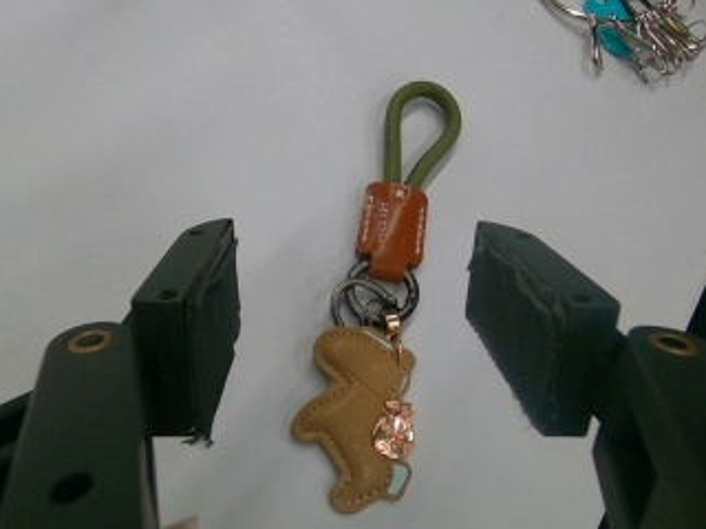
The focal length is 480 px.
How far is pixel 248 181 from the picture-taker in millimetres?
189

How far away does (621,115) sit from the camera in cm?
26.2

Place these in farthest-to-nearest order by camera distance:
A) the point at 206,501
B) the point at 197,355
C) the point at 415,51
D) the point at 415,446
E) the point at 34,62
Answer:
1. the point at 415,51
2. the point at 34,62
3. the point at 415,446
4. the point at 206,501
5. the point at 197,355

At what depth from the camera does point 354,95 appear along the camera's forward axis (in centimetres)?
22.2

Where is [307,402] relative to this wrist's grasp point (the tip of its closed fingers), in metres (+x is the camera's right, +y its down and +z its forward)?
(-0.013, 0.049, 0.047)

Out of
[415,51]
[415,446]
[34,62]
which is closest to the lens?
[415,446]

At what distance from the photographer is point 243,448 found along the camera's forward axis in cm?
15.0

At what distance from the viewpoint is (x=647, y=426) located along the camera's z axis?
6.5 centimetres

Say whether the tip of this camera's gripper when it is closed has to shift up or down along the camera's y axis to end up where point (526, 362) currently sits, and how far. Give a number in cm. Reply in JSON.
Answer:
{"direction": "down", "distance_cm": 2.3}

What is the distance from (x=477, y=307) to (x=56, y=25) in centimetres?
21.0

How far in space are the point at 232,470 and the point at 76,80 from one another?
164 millimetres

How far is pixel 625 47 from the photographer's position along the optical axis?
10.95 inches

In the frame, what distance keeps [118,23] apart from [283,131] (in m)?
0.090

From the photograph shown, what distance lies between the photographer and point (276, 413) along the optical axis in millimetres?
157

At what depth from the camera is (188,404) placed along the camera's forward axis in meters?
0.078

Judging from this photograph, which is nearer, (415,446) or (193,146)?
(415,446)

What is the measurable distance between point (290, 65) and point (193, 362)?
18.0cm

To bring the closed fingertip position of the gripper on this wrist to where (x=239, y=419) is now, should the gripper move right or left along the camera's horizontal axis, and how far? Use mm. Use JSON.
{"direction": "left", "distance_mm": 35}

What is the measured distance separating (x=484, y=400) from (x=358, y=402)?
0.052 meters

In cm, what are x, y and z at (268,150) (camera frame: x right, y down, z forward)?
(-3.6, -4.7, 19.8)

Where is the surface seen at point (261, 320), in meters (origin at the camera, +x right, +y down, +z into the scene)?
(-0.033, 0.020, 0.168)

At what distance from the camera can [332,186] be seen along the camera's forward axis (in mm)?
198

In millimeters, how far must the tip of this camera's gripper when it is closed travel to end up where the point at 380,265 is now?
69

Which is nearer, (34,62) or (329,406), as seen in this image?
(329,406)

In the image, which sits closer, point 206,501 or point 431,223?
point 206,501

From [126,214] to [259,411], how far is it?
86mm

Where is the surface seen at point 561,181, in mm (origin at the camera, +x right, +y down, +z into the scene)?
(98, -39, 231)
